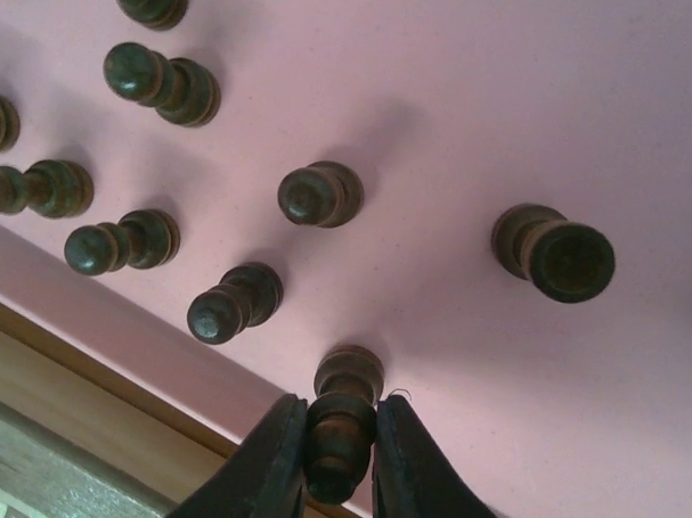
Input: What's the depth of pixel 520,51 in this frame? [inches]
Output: 3.8 in.
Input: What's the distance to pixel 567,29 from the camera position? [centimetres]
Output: 9.3 cm.
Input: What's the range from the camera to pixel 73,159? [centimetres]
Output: 11.7 cm.
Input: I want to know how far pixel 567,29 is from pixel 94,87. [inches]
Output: 4.4 in.
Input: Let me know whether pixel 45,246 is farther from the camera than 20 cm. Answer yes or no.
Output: No.
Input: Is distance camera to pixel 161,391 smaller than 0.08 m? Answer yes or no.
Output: No.
